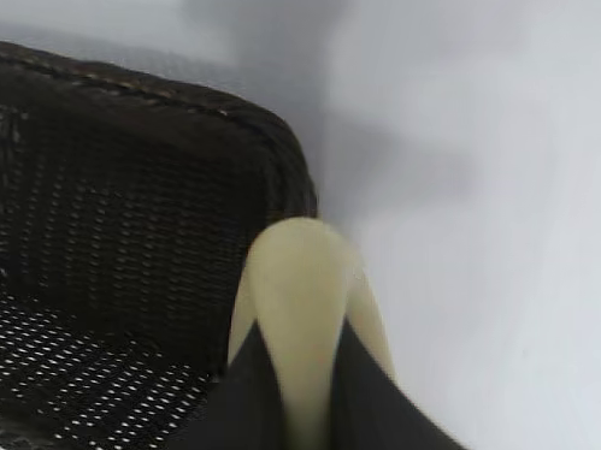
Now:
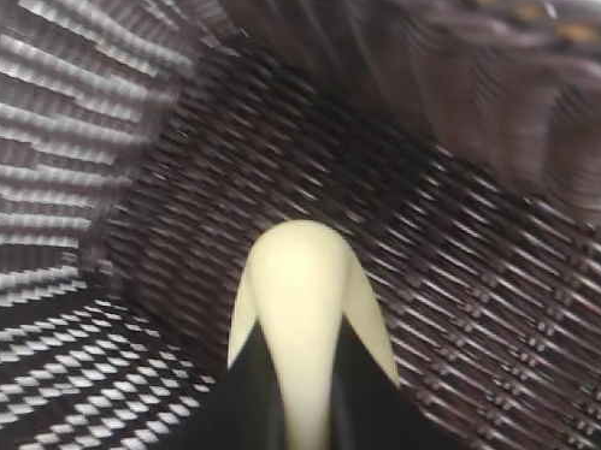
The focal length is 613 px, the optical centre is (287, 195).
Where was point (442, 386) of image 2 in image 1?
[186, 261]
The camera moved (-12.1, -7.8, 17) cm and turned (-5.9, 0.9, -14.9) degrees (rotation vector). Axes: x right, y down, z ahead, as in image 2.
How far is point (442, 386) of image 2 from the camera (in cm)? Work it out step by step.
In image 1: (186, 261)
Lens distortion: small
Without the rotation = (186, 261) rotated by (5.9, -0.9, 14.9) degrees = (171, 169)
Shift in x = 171 - 442 = -271 px
Pixels from centre = 171 - 287 = -116 px
Depth = (focal length * move right - pixels from centre * move ahead) / shift = (613 * (-12.1) - (-116) * 17) / (-271) = (-7417.3 - (-1972)) / (-271) = -5445.3 / (-271) = 20.1 cm
